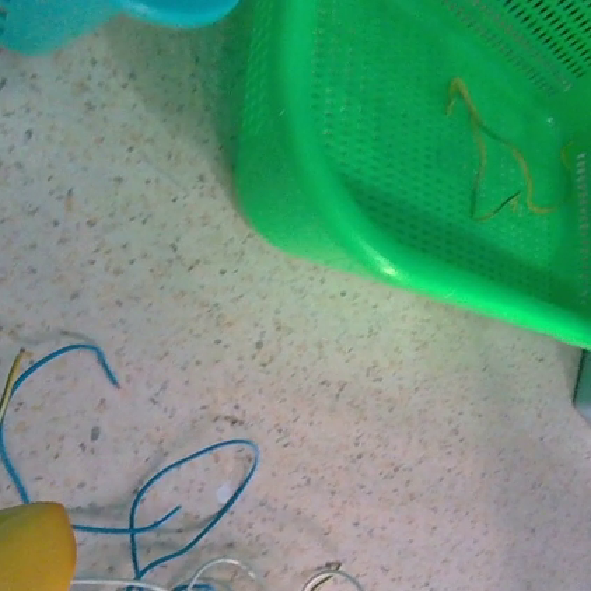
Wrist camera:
### Need depth of the green basket located at <574, 241> from the camera.
17.8 in

### Are my fingertips within 4 in of the light blue basket located at <30, 27>? Answer yes or no.
No

### How far do I need to slide sideways to line up with the green basket located at <574, 241>?
7.6 in to the right

